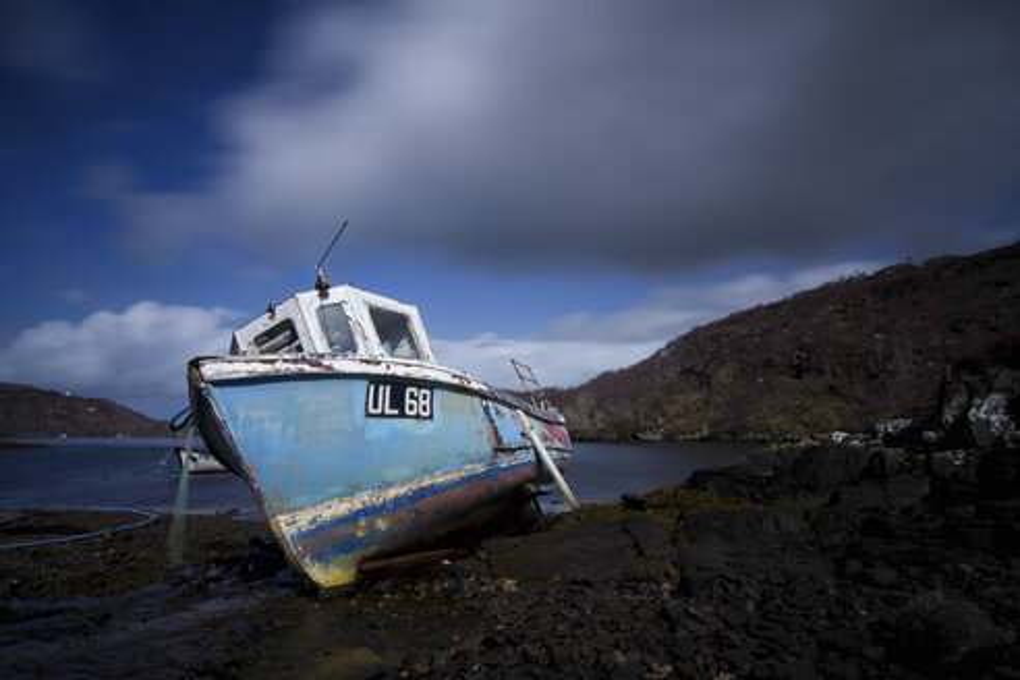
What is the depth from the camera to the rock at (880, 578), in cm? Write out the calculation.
Opposite edges: (861, 577), (898, 577)
True span parallel to the image plane ≈ 37.9 cm
Apparent span = 898 - 861 = 37 px
Focal length ≈ 530 px
Depth = focal length × true span / apparent span = 530 × 37.9 / 37 = 542.9 cm
